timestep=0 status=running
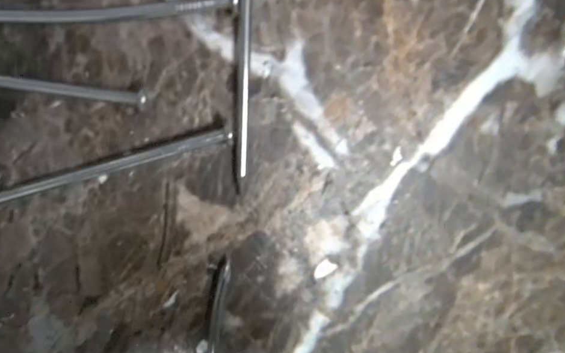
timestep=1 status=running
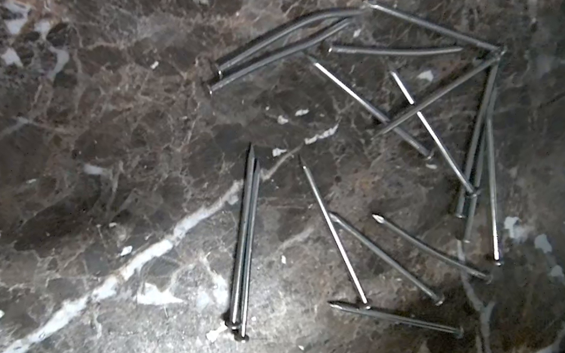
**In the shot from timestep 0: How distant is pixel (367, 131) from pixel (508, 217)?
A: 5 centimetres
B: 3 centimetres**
A: 5 centimetres

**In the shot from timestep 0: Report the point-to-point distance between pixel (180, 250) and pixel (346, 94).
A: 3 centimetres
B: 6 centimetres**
B: 6 centimetres

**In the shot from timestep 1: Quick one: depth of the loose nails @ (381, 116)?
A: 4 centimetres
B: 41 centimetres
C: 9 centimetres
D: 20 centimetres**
D: 20 centimetres

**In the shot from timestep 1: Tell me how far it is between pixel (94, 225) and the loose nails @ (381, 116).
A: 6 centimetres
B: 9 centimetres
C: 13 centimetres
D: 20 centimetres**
C: 13 centimetres

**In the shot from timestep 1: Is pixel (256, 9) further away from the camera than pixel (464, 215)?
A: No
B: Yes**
A: No

